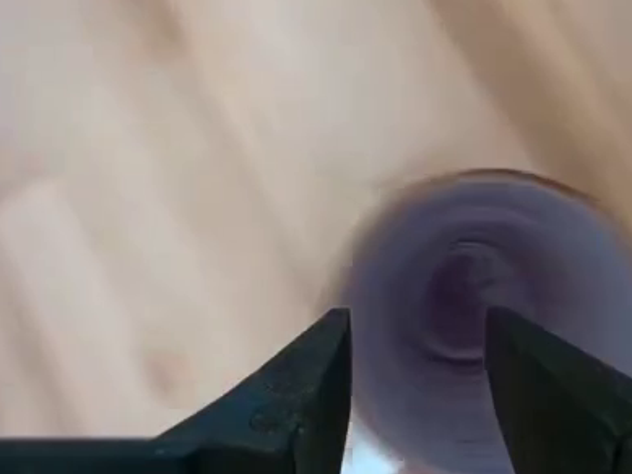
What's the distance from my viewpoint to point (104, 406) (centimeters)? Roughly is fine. 27 centimeters, roughly.
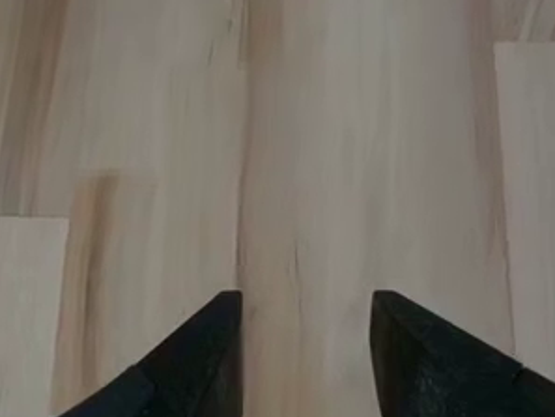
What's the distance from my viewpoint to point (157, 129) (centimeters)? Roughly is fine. 34 centimeters, roughly.
